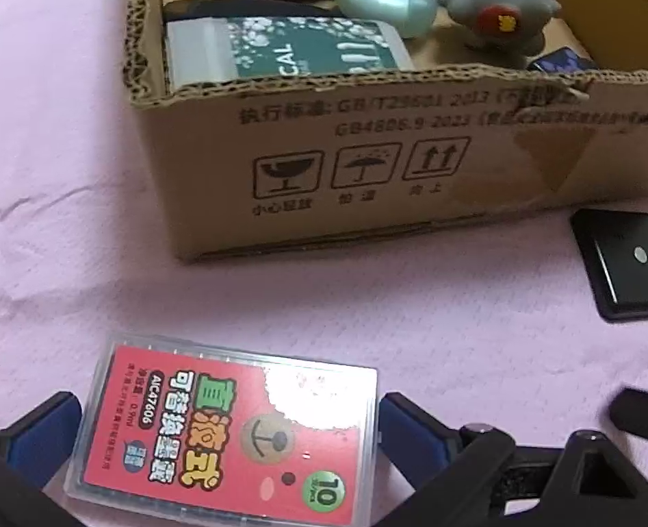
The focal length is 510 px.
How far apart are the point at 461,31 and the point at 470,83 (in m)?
0.140

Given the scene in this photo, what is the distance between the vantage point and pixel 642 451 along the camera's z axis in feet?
0.539

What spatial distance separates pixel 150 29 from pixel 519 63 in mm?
188

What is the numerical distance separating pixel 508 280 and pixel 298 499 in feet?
0.379

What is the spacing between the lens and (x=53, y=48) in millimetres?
226

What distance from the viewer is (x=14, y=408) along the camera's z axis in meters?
0.137

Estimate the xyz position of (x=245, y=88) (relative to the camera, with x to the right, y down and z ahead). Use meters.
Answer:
(-0.017, -0.041, 0.114)

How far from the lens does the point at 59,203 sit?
0.584 feet

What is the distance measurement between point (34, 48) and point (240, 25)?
0.147 m

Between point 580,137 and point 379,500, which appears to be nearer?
point 379,500

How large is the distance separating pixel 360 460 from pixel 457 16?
0.192 m

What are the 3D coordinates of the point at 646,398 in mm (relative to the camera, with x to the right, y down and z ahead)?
(121, 47, 155)

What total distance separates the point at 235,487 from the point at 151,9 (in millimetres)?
146

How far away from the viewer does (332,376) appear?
0.487 ft

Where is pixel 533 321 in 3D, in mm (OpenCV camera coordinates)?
(82, 21, 184)

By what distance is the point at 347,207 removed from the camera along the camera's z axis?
168mm

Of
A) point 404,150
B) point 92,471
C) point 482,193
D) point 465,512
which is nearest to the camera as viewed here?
point 465,512

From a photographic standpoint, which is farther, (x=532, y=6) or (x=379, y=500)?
(x=532, y=6)

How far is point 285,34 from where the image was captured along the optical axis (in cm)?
15.8

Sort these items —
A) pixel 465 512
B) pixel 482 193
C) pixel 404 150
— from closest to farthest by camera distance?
1. pixel 465 512
2. pixel 404 150
3. pixel 482 193

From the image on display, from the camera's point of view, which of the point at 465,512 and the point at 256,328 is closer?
the point at 465,512

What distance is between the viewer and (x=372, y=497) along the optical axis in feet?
0.465

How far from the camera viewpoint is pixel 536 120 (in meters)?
0.150
